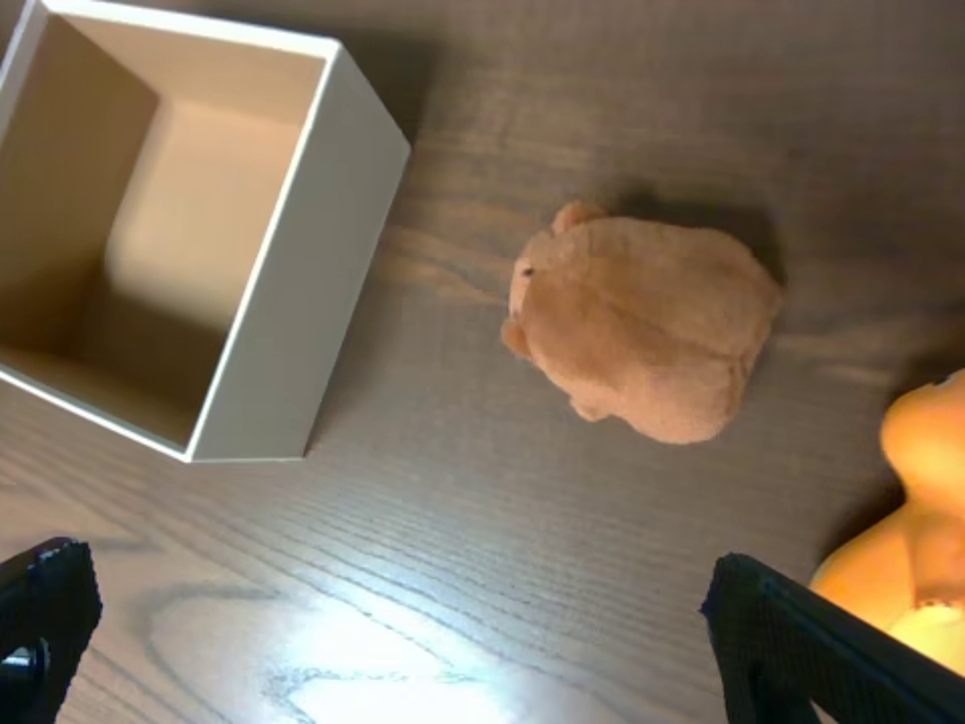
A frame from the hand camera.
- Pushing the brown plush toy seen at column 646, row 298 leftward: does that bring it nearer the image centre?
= yes
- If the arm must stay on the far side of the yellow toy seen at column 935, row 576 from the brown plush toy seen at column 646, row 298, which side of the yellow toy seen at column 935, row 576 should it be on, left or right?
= right
